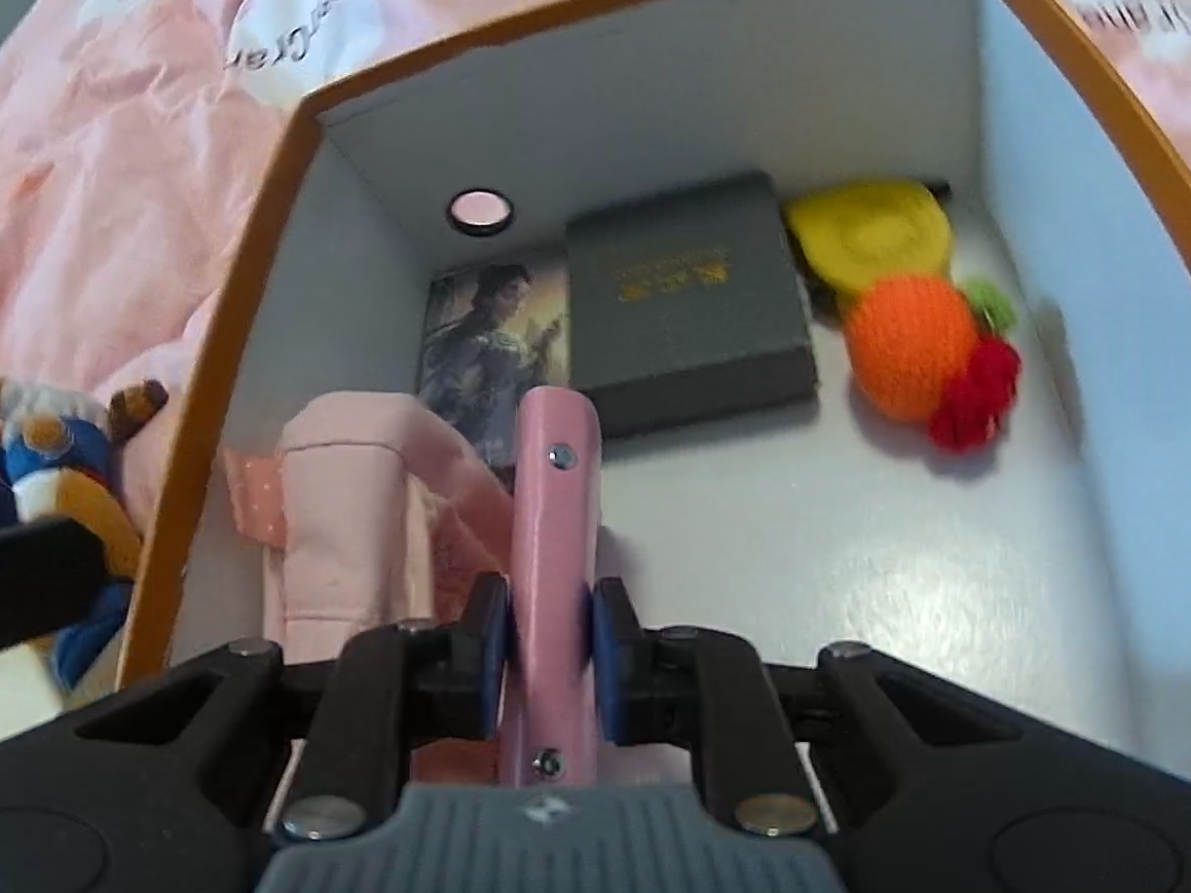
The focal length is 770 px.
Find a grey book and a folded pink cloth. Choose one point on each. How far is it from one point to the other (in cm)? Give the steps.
Grey book: at (683, 306), depth ≈ 22.7 cm
Folded pink cloth: at (348, 520), depth ≈ 16.2 cm
Offset across the image ≈ 10.0 cm
Depth offset = 22.7 − 16.2 = 6.5 cm
Straight-line distance = √(offset across the image² + depth offset²) = √(10.0² + 6.5²) = 11.9 cm
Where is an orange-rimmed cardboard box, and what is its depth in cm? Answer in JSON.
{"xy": [1114, 217], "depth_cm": 13.3}
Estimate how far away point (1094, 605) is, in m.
0.165
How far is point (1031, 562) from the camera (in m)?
0.179
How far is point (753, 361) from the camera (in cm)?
21.2
